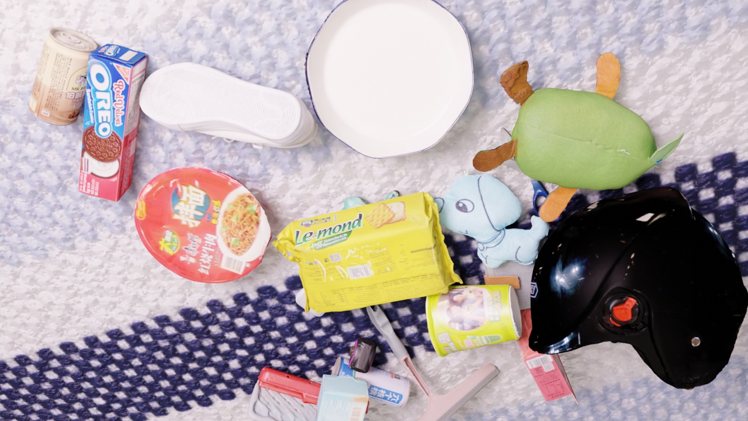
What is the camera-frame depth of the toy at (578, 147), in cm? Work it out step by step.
Edges: (477, 170), (614, 54)
Real span across the view: about 23.1 cm
Span in pixels = sqrt((614 - 477)^2 + (170 - 54)^2) = 180 px
Focal length: about 540 px
Distance = focal length * real span / span in pixels = 540 * 23.1 / 180 = 69.3 cm
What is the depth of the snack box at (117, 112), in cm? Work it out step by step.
Edges: (120, 46), (99, 197)
Real span across the view: about 20.7 cm
Span in pixels = sqrt((120 - 99)^2 + (197 - 46)^2) = 152 px
Distance = focal length * real span / span in pixels = 540 * 20.7 / 152 = 73.5 cm
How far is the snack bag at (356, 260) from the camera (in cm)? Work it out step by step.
Edges: (273, 245), (437, 208)
Real span across the view: about 24.2 cm
Span in pixels = sqrt((437 - 273)^2 + (245 - 208)^2) = 168 px
Distance = focal length * real span / span in pixels = 540 * 24.2 / 168 = 77.8 cm
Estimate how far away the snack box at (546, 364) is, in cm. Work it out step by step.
Edges: (527, 309), (577, 403)
Real span across the view: about 17.0 cm
Span in pixels = sqrt((577 - 527)^2 + (403 - 309)^2) = 106 px
Distance = focal length * real span / span in pixels = 540 * 17.0 / 106 = 86.6 cm
